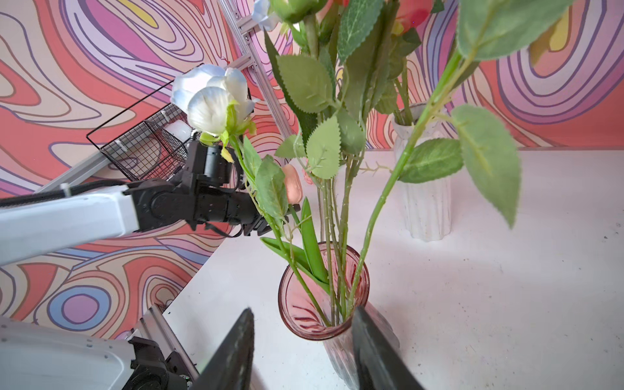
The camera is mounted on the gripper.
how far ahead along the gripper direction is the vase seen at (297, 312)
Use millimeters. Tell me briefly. 93 millimeters along the approach axis.
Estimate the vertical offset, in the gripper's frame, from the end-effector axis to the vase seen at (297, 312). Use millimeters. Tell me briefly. Move the gripper 121 millimeters down.
